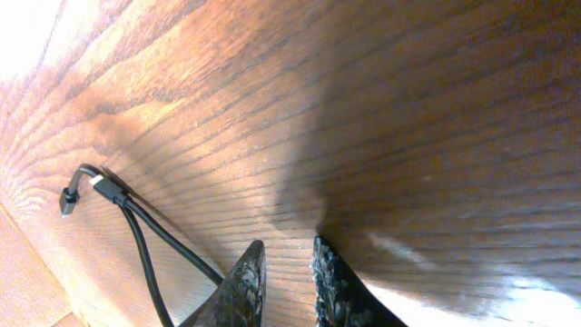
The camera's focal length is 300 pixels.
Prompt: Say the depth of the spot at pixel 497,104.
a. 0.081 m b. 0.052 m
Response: b

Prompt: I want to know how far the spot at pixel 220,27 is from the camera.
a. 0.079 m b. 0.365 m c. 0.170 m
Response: a

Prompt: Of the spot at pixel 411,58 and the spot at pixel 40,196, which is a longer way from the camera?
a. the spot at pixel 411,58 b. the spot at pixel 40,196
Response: b

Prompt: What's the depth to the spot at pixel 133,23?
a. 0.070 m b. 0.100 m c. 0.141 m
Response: b

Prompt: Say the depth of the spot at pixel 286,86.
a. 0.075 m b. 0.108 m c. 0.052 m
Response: a

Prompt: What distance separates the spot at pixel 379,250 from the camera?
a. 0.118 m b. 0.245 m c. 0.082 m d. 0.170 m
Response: c

